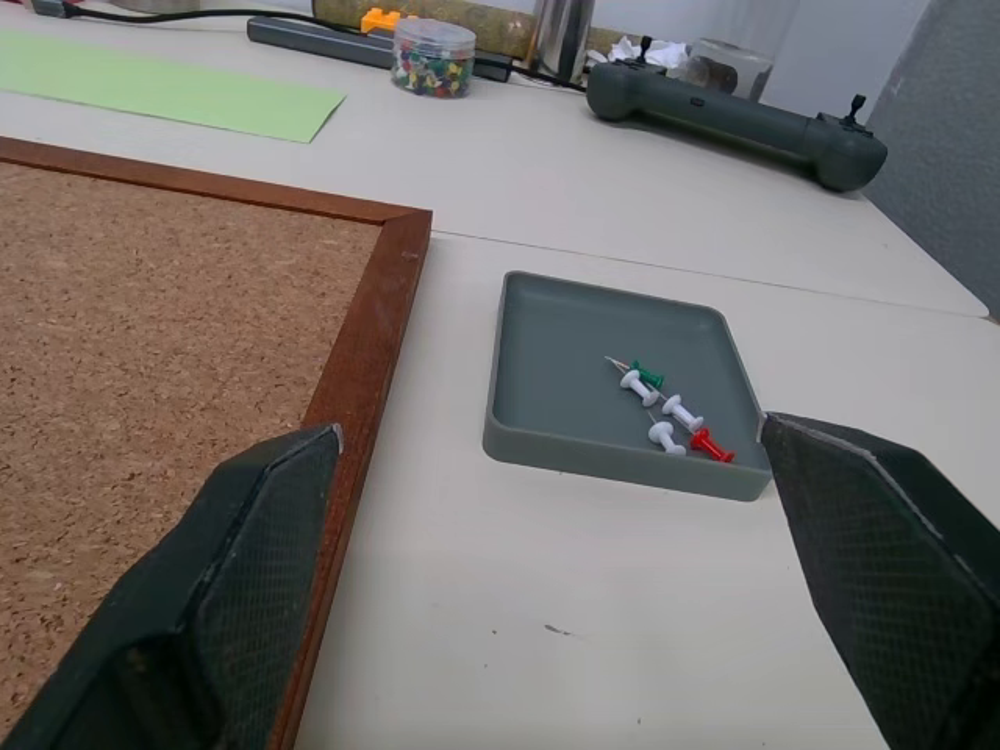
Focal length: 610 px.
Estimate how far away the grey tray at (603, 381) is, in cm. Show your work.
Actual size ~ 9.6 cm
Opposite edges: (493, 363), (757, 407)
Size in pixels = sqrt((757 - 493)**2 + (407 - 363)**2) = 268 px
Distance = focal length * actual size / size in pixels = 610 * 9.6 / 268 = 21.9 cm
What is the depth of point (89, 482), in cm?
14.1
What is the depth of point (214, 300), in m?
0.20
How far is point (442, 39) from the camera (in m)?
0.45
